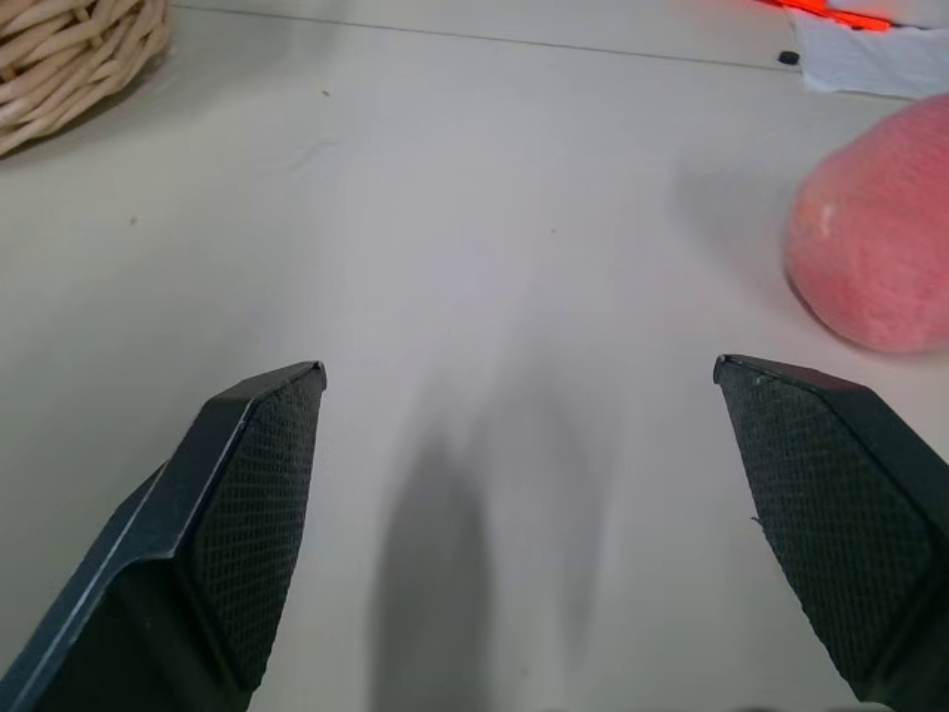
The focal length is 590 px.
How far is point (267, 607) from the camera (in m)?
0.073
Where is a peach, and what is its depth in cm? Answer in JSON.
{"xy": [877, 244], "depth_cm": 15.3}
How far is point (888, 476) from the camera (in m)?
0.063
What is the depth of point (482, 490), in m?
0.137
